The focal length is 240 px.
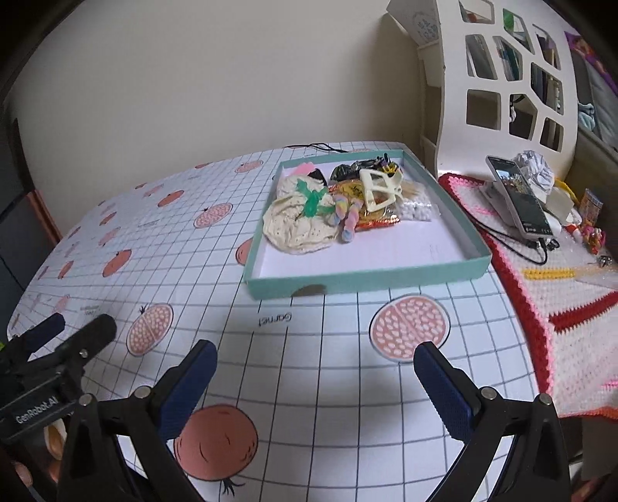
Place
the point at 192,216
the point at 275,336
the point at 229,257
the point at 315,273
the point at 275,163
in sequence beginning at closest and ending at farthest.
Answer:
1. the point at 275,336
2. the point at 315,273
3. the point at 229,257
4. the point at 192,216
5. the point at 275,163

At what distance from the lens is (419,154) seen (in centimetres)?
59.3

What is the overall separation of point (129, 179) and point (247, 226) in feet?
1.961

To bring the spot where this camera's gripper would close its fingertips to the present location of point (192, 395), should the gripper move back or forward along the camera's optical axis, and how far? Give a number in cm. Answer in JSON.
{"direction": "back", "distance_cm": 5.5}

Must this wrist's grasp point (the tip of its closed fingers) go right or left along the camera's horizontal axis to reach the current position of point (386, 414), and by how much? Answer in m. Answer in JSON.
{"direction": "right", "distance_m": 0.045}

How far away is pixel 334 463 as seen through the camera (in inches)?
4.12

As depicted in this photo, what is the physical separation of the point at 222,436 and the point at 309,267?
0.158 metres

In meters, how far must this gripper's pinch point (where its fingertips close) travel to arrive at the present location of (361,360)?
0.049

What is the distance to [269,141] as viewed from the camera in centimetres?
58.4

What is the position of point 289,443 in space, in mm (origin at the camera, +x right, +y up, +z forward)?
(-14, -107, 116)

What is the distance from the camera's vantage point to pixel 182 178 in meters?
0.523

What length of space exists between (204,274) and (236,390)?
0.419 ft

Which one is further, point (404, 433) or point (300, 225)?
point (300, 225)

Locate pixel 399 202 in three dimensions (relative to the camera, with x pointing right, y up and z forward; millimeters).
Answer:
(100, 77, 256)

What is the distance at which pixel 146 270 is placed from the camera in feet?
0.817

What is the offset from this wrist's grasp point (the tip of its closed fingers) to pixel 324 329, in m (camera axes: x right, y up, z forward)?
(0.008, -0.009, 0.047)

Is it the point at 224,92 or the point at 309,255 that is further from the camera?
the point at 224,92

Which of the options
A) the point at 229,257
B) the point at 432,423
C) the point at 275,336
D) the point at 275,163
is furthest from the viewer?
the point at 275,163

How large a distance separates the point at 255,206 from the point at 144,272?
17.8cm

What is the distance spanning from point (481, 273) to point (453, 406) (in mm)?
175

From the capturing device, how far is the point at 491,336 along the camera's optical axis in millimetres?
149

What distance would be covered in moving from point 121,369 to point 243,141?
2.003 feet

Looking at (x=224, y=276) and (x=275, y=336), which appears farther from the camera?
(x=224, y=276)

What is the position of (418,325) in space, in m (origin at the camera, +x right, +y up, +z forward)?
(0.081, -0.043, 0.167)

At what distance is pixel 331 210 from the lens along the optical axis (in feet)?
0.787

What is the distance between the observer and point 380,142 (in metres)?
0.507

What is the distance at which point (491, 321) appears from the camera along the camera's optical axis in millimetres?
158
